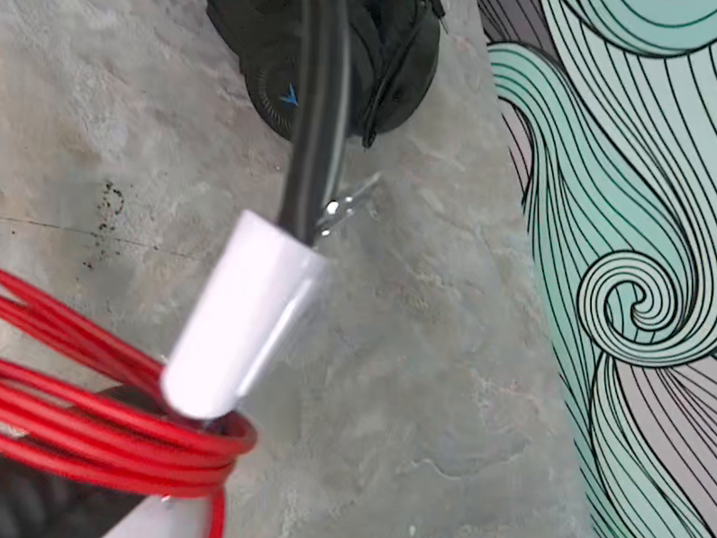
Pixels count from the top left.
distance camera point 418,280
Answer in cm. About 57.3 centimeters
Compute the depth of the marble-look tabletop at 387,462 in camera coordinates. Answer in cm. About 52.9 centimeters
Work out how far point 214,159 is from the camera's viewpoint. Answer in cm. About 45.3 centimeters
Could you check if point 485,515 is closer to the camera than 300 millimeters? No
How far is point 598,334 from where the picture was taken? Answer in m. About 0.674 meters
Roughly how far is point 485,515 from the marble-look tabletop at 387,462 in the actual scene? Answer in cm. About 13.9 centimeters
